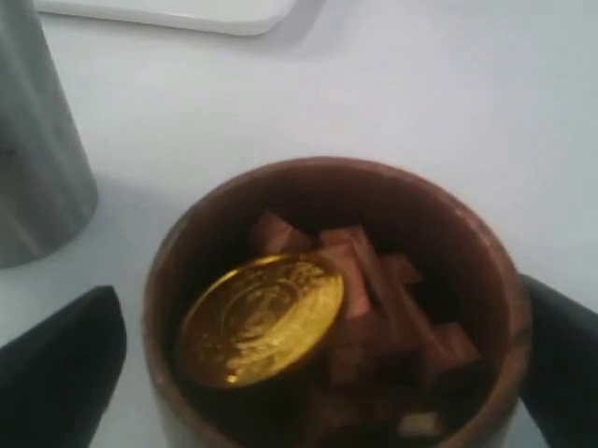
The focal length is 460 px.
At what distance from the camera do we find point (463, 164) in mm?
213

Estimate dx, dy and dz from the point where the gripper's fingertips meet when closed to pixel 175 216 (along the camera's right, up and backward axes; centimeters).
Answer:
(-5.3, 2.9, -7.3)

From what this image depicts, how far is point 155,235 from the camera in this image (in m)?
0.19

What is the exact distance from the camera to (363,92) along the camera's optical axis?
0.845ft

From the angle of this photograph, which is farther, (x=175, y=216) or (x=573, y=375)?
(x=175, y=216)

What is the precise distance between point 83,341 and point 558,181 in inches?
7.78

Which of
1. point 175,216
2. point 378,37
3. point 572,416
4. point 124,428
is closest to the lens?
point 572,416

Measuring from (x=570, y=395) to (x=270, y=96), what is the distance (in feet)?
0.69

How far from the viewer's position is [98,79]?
27.1 centimetres

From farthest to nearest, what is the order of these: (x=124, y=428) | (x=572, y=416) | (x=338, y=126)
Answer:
(x=338, y=126) → (x=124, y=428) → (x=572, y=416)

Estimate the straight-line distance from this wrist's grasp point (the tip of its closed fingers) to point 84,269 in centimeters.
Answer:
9.8

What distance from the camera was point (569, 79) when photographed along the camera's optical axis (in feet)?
0.86

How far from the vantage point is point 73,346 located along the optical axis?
0.267 feet

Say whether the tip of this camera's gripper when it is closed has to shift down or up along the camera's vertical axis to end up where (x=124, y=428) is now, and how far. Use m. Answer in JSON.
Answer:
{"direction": "down", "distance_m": 0.031}

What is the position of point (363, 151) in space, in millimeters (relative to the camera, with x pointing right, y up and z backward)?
(31, 25, -221)

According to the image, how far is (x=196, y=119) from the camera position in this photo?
0.24 metres

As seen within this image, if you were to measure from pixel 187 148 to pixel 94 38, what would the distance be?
14.1 centimetres

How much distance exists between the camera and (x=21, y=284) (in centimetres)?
17.0

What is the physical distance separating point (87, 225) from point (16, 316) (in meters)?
0.04

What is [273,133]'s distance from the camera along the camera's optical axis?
0.23m

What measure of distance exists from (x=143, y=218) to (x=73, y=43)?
0.581 ft

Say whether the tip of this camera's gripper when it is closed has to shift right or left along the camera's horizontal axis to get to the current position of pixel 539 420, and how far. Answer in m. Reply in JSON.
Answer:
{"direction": "right", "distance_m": 0.042}

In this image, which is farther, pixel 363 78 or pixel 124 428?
pixel 363 78

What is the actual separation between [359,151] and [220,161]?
6.6cm

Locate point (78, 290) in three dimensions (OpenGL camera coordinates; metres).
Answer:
(-0.079, -0.031, -0.167)

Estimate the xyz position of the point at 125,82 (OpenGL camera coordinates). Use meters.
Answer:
(-0.100, 0.071, -0.269)

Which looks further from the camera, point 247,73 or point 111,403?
point 247,73
